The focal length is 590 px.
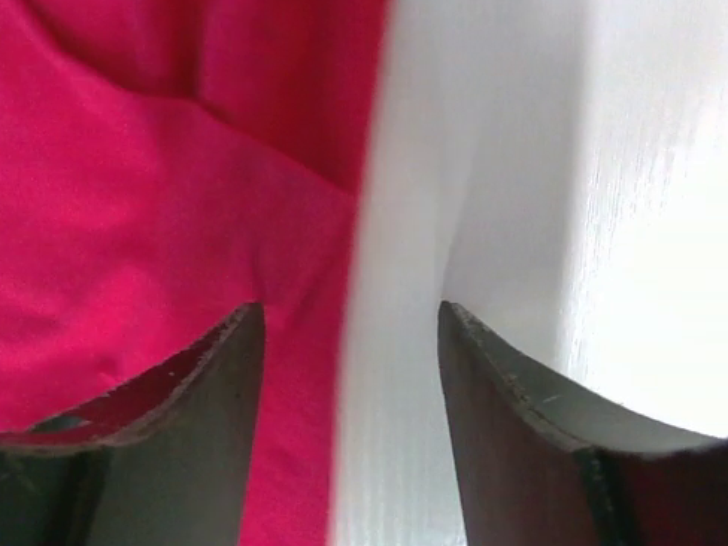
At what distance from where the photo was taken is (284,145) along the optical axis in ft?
0.53

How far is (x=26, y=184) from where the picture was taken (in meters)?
0.19

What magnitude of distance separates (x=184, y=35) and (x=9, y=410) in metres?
0.15

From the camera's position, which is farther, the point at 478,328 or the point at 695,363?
the point at 695,363

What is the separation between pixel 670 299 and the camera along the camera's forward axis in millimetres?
146

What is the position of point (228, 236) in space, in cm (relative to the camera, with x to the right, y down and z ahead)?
(-3.9, -1.1, 17.0)

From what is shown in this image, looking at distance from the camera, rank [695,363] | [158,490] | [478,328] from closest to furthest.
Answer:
1. [158,490]
2. [478,328]
3. [695,363]

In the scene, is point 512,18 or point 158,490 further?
point 512,18

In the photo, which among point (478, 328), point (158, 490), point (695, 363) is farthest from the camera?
point (695, 363)

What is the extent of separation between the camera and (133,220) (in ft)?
0.58

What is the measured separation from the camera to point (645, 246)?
0.14 m

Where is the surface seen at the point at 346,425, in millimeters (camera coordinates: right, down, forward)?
(-5, 46, 184)

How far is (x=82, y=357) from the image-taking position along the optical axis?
19.8 cm

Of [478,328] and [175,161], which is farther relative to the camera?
[175,161]

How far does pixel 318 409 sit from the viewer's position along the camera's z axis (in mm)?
180

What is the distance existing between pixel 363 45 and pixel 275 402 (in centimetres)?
10.5

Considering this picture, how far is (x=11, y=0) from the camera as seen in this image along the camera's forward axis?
167mm

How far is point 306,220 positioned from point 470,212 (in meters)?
0.04

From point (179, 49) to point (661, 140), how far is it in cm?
12.8

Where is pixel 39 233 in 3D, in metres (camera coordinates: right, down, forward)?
(-0.105, -0.013, 0.189)

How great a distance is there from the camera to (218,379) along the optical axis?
0.10 meters

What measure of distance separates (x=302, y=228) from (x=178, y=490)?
98 millimetres
